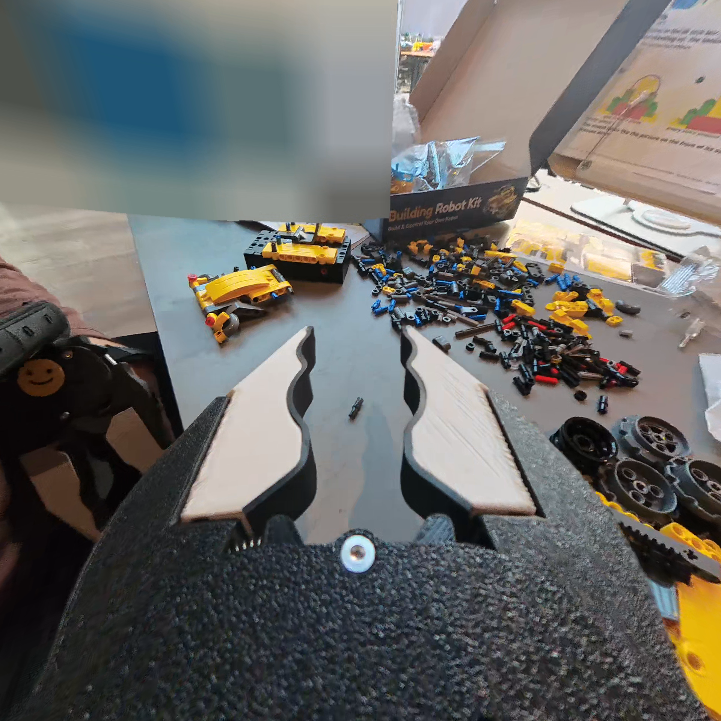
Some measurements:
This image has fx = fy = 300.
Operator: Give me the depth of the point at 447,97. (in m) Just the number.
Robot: 0.564
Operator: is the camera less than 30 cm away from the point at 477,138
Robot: nope
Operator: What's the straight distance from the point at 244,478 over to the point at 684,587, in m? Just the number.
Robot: 0.202
